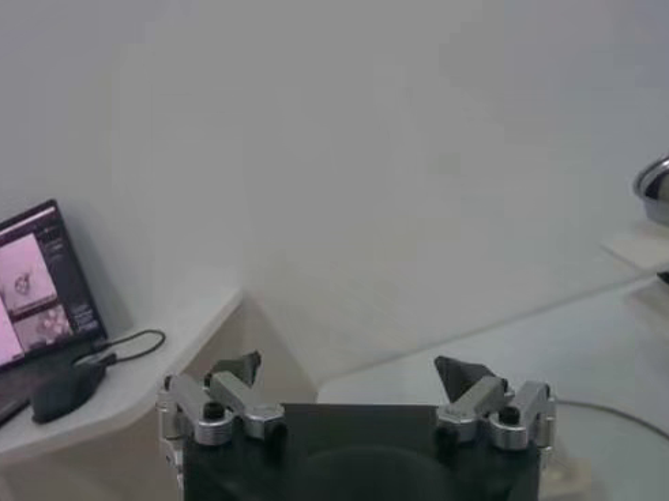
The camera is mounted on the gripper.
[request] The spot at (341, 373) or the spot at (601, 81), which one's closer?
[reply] the spot at (601, 81)
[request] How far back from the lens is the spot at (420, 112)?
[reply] around 0.642 m
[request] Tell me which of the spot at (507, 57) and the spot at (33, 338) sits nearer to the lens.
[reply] the spot at (507, 57)
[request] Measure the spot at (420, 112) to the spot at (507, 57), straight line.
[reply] around 0.133 m
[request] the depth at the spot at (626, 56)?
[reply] around 0.583 m
